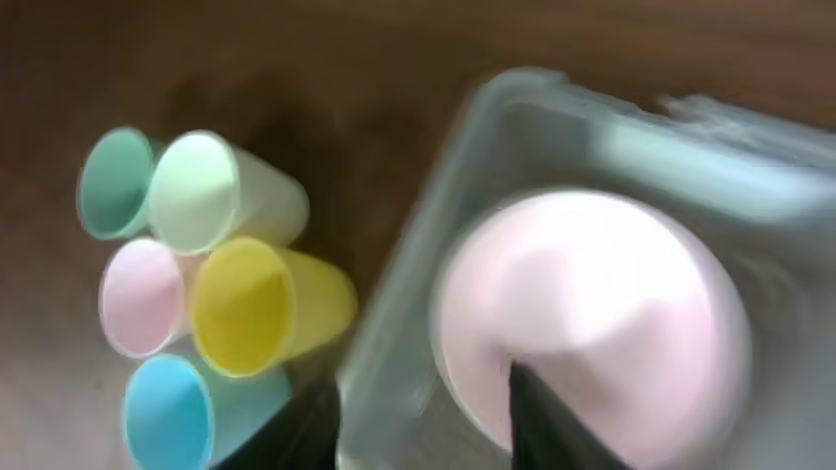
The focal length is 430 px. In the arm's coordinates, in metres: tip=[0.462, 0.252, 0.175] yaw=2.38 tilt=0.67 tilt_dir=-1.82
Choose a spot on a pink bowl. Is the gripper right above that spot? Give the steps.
Pink bowl: at (584, 293)
Spot straight below the gripper: (503, 339)
Gap right in the picture ≈ 0.037 m
Gap up in the picture ≈ 0.022 m
Picture right, in the arm's axes = (cos(yaw), sin(yaw)) = (cos(2.38), sin(2.38)) = (-0.724, 0.690)
Picture up, in the arm's axes = (-sin(yaw), cos(yaw)) = (-0.690, -0.724)
Move = gap right · picture right + gap up · picture up = 0.037 · (-0.724, 0.690) + 0.022 · (-0.690, -0.724) = (-0.042, 0.010) m
Goal = tip + move = (0.462, 0.252) + (-0.042, 0.010) = (0.420, 0.262) m
Length of the move = √((-0.042)² + 0.010²) = 0.043 m
Lined up (within 0.02 m)? 0.043 ≥ 0.02, so no
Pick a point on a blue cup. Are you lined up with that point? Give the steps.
Blue cup: at (190, 415)
Spot straight below the gripper: (503, 339)
Gap right in the picture ≈ -0.212 m
Gap up in the picture ≈ -0.062 m
Picture right, in the arm's axes = (cos(yaw), sin(yaw)) = (cos(2.38), sin(2.38)) = (-0.724, 0.690)
Picture up, in the arm's axes = (-sin(yaw), cos(yaw)) = (-0.690, -0.724)
Move = gap right · picture right + gap up · picture up = -0.212 · (-0.724, 0.690) + (-0.062) · (-0.690, -0.724) = (0.196, -0.101) m
Goal = tip + move = (0.462, 0.252) + (0.196, -0.101) = (0.658, 0.151) m
Length of the move = √(0.196² + (-0.101)²) = 0.220 m
Lined up (within 0.02 m)? 0.220 ≥ 0.02, so no
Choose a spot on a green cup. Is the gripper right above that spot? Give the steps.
Green cup: at (118, 171)
Spot straight below the gripper: (503, 339)
Gap right in the picture ≈ -0.289 m
Gap up in the picture ≈ 0.111 m
Picture right, in the arm's axes = (cos(yaw), sin(yaw)) = (cos(2.38), sin(2.38)) = (-0.724, 0.690)
Picture up, in the arm's axes = (-sin(yaw), cos(yaw)) = (-0.690, -0.724)
Move = gap right · picture right + gap up · picture up = -0.289 · (-0.724, 0.690) + 0.111 · (-0.690, -0.724) = (0.133, -0.280) m
Goal = tip + move = (0.462, 0.252) + (0.133, -0.280) = (0.595, -0.028) m
Length of the move = √(0.133² + (-0.280)²) = 0.310 m
Lined up (within 0.02 m)? 0.310 ≥ 0.02, so no
